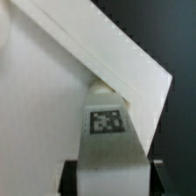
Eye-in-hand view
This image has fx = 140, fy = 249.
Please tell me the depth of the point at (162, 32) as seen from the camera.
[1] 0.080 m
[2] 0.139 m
2
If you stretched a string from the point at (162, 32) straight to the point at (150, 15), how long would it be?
0.015 m
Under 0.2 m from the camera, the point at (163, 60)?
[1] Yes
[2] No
1
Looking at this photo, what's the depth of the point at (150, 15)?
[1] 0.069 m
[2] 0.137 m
2
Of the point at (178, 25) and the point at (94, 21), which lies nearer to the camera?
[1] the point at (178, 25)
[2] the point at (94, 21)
2
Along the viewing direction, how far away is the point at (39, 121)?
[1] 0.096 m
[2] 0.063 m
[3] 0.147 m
3
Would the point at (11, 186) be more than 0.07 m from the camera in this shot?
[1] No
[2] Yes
2
